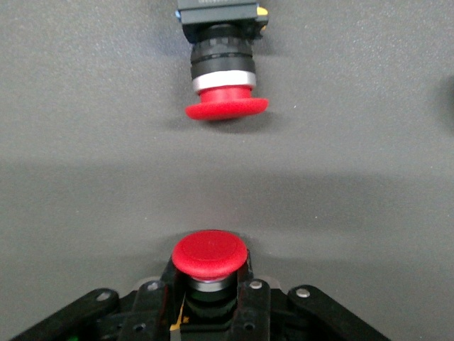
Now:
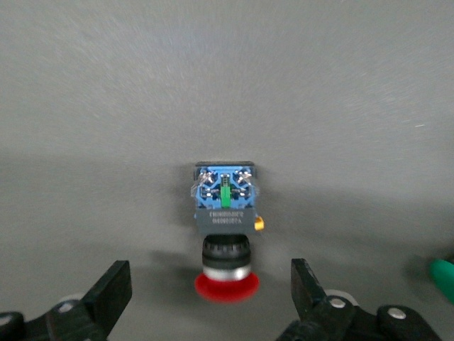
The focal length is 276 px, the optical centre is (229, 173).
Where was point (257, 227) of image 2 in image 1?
[260, 13]
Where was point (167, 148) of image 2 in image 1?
out of view
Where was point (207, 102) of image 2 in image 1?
out of view
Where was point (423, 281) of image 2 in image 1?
out of view
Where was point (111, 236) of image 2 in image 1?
[74, 76]
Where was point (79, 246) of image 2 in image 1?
[35, 93]
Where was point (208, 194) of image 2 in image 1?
out of view
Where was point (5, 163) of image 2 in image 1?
out of view
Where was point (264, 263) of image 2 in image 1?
[273, 99]
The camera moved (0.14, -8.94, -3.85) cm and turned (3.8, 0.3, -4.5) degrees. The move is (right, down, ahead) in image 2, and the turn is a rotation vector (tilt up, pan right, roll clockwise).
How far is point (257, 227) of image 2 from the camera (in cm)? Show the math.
Same point in image 1: (260, 13)
Lens distortion: small
With the camera's turn undone = (260, 13) rotated by (-3.8, -0.3, 4.5) degrees = (269, 39)
Parallax in y = 39 - 227 = -188 px
Pixels from centre = 39 - 173 = -134 px
Depth = (focal length * move down - pixels from centre * move ahead) / parallax = (276 * (-8.94) - (-134) * (-3.85)) / (-188) = (-2467.44 - 515.9) / (-188) = -2983.34 / (-188) = 15.9 cm
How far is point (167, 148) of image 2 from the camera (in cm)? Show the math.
Same point in image 1: out of view, so can't triangulate
Estimated depth ~ 17.5 cm
